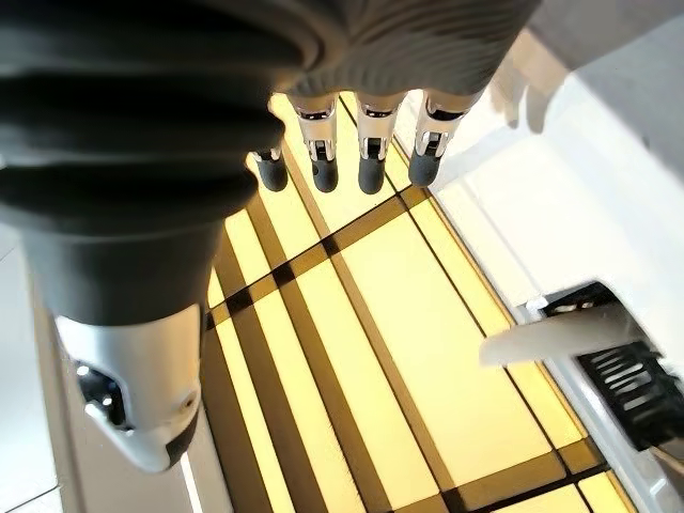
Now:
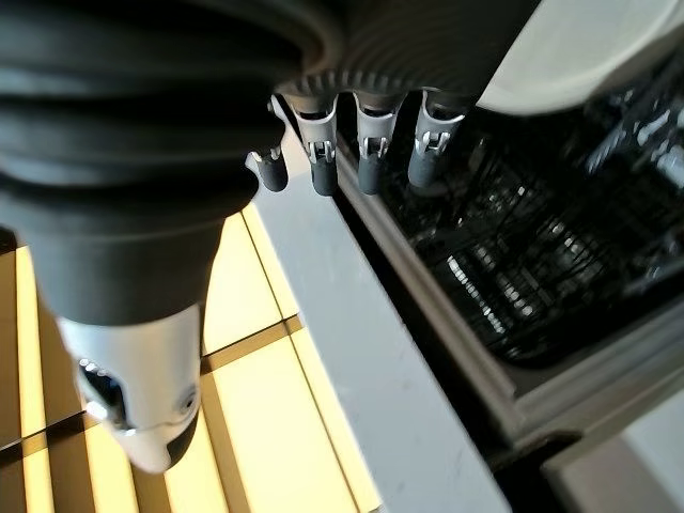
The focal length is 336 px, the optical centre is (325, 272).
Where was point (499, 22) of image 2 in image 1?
on the gripper
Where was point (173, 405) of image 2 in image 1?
on the gripper
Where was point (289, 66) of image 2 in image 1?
on the gripper
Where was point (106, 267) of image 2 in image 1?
on the gripper
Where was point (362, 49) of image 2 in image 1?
on the gripper
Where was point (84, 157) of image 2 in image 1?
on the gripper
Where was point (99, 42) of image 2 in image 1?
on the gripper
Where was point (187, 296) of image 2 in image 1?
on the gripper
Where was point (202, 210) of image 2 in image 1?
on the gripper
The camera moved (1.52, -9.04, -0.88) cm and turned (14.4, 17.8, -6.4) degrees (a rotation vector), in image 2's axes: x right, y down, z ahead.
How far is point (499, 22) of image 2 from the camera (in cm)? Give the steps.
In image 1: it moves with the camera, so can't triangulate
Depth by eye ≈ 6.3 cm
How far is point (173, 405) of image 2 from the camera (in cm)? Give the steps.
In image 1: it moves with the camera, so can't triangulate
Depth by eye ≈ 7.5 cm
